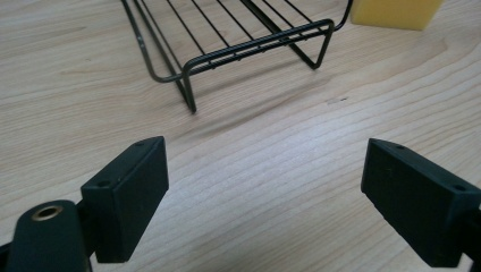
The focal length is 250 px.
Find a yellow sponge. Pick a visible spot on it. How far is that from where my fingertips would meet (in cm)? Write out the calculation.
Where the fingertips would meet: pixel (261, 152), depth: about 11.4 cm
Yellow sponge: pixel (406, 14), depth: about 22.7 cm
Forward = object depth - fingertip depth = 22.7 - 11.4 = 11.3 cm
Right of the fingertips: about 14.5 cm
Down from the fingertips: about -12.1 cm
Straight-line distance = sqrt(forward^2 + right^2 + down^2) = sqrt(11.3^2 + 14.5^2 + (-12.1)^2) = 22.0 cm
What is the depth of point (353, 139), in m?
0.166
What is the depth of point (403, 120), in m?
0.177
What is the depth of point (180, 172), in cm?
15.0
